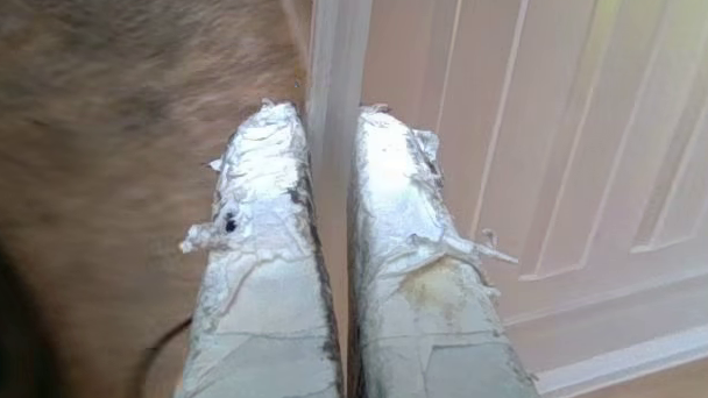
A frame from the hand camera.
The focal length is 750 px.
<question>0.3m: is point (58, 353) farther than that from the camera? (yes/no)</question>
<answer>yes</answer>
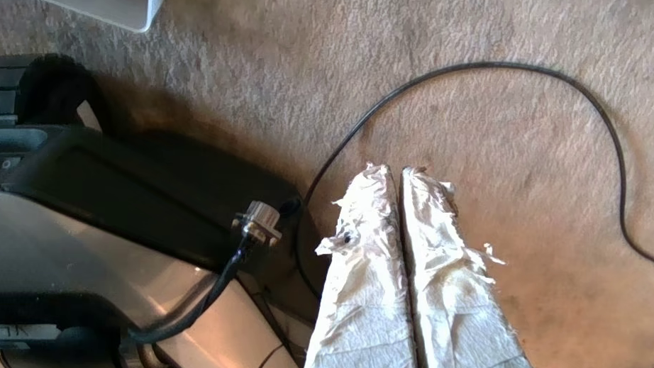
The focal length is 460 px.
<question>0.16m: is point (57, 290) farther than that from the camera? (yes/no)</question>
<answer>yes</answer>
